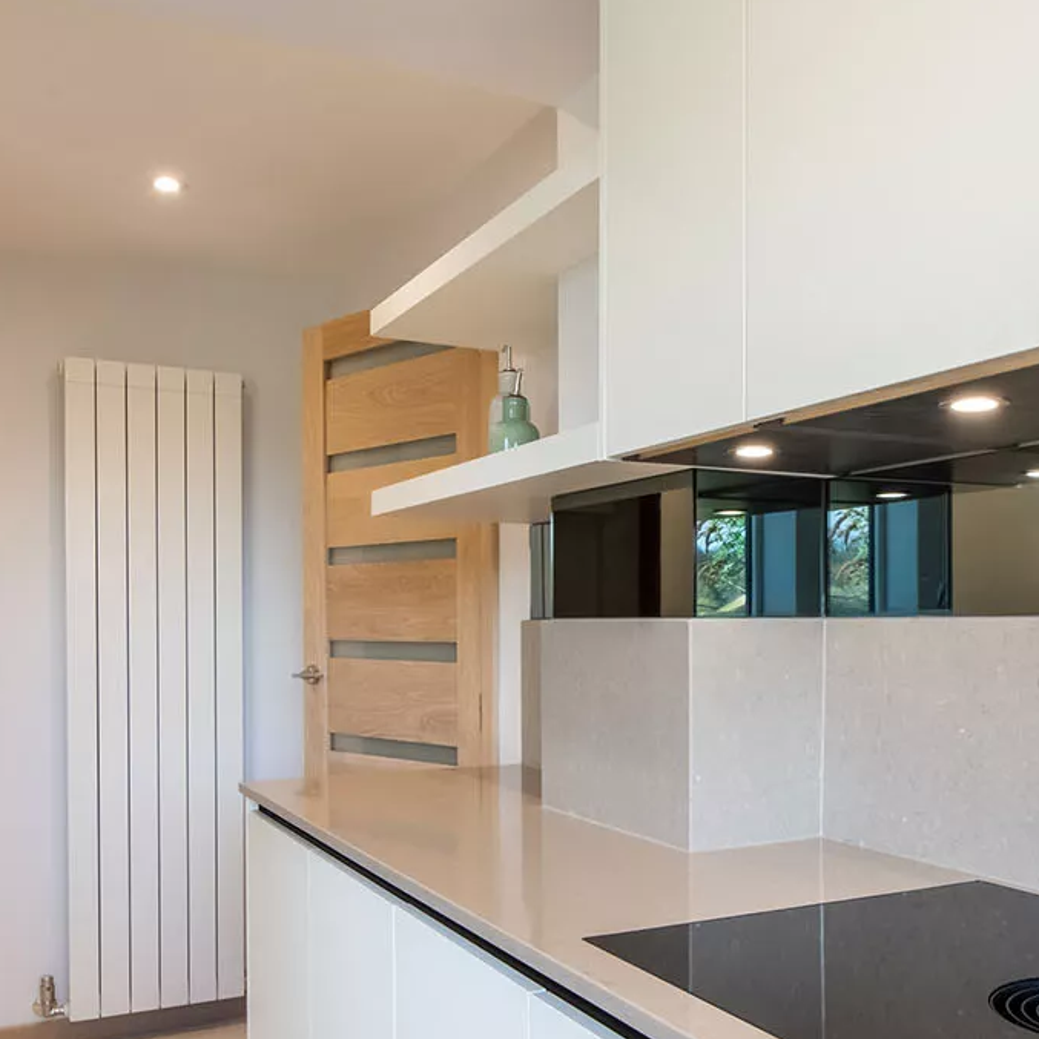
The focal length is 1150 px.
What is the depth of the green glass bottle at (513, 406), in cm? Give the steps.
Edges: (503, 347), (532, 442)
Physical size: about 20.0 cm
Apparent size = sqrt((532 - 503)^2 + (442 - 347)^2) = 99 px
Distance = focal length * physical size / apparent size = 1150 * 20.0 / 99 = 232.3 cm
